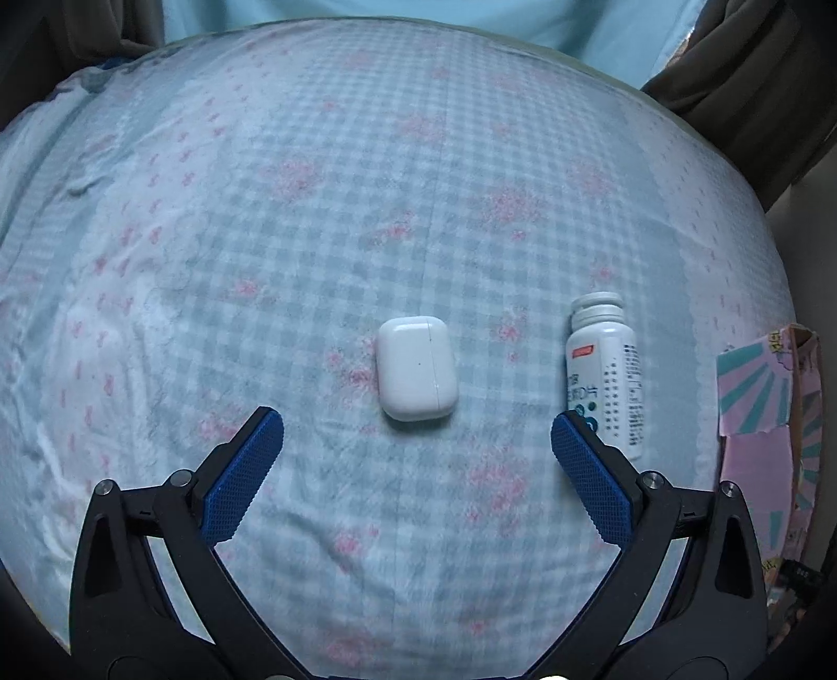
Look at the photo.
Query: What's the minimum gripper opening that fits around the white earbud case? No need to be exact. Spell it out.
Result: forty-three millimetres
Query: distance from camera to the white earbud case? No need to be exact. Spell it out.
Result: one hundred seventy-four millimetres
Query: How far is the white earbud case at (416, 368) located from the white pill bottle at (606, 371)? No need to be exact. Spell it out.
Result: one hundred twelve millimetres
